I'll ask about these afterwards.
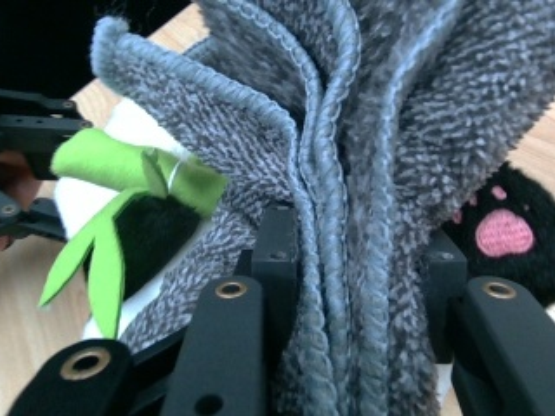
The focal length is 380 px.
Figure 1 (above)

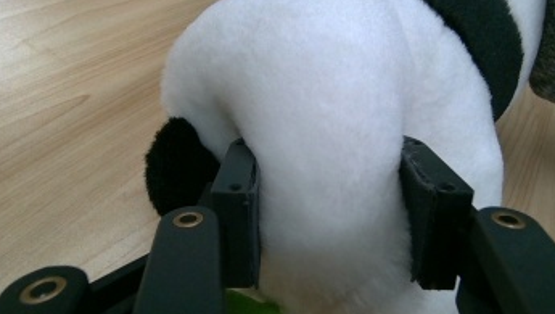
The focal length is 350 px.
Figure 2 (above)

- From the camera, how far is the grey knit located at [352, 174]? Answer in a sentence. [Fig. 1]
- Its depth is about 79 mm.
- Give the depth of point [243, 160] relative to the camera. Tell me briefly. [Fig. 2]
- About 86 mm.
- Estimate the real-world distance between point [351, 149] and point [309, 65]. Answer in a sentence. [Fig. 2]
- I get 21 mm.
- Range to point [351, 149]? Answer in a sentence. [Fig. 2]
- The depth is 79 mm.
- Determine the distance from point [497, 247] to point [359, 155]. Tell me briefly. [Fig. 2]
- Straight line: 32 mm.
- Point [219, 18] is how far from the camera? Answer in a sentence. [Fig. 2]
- That's 93 mm.
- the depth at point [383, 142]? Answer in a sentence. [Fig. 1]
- I'd say 74 mm.
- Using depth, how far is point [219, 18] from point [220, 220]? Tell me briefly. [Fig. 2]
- 53 mm or so.
